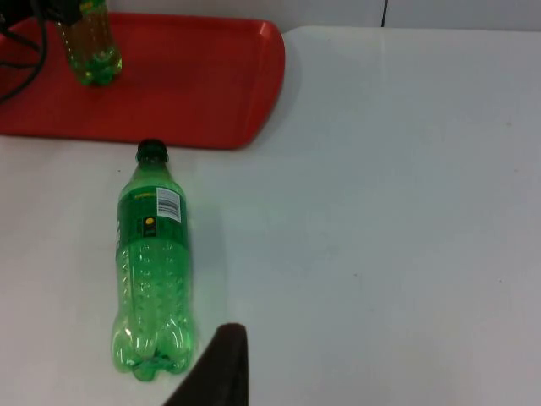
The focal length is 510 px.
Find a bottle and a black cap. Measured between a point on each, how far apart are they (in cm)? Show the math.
Bottle: at (153, 329), depth ≈ 38.7 cm
Black cap: at (150, 148), depth ≈ 51.7 cm
Gap across the image ≈ 15.6 cm
Depth gap = 51.7 − 38.7 = 13.0 cm
Straight-line distance = √(gap across the image² + depth gap²) = √(15.6² + 13.0²) = 20.3 cm
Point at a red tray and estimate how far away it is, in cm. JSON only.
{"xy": [198, 84], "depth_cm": 64.9}
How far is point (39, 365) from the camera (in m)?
0.416
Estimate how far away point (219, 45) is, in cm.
70.5
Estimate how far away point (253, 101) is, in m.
0.622
